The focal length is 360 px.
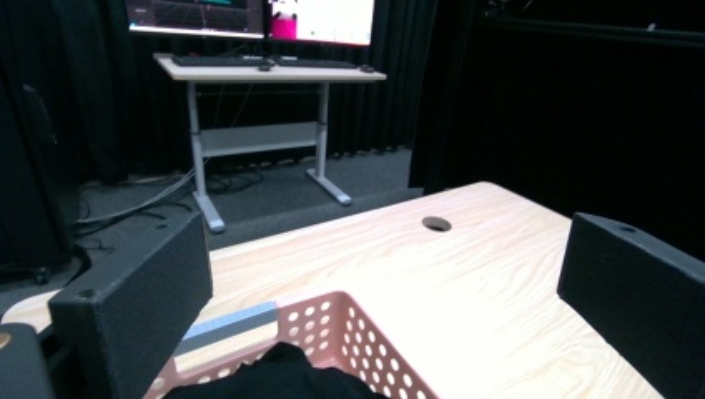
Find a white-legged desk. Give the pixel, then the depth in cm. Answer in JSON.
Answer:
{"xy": [265, 75], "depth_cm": 155.6}

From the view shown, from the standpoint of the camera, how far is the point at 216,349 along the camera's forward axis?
0.353 metres

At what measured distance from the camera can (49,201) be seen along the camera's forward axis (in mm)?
1241

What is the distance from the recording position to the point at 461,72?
64.35 inches

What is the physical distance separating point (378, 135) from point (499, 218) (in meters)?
2.317

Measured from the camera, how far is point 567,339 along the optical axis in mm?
402

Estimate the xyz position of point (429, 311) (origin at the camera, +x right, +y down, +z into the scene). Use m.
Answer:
(0.090, 0.131, 0.422)

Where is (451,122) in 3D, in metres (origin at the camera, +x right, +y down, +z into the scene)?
(0.474, -0.373, 1.732)

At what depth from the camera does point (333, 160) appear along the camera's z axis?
274.8 cm

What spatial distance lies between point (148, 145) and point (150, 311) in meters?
2.316

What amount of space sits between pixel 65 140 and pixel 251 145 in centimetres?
89.9

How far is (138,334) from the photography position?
0.064 meters

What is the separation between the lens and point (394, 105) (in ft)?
9.348

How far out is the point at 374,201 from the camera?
219.1 cm

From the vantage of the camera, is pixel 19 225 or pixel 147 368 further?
pixel 19 225

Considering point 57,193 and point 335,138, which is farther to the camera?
point 335,138

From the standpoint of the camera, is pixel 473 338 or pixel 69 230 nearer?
pixel 473 338

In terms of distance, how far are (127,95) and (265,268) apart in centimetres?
190.8
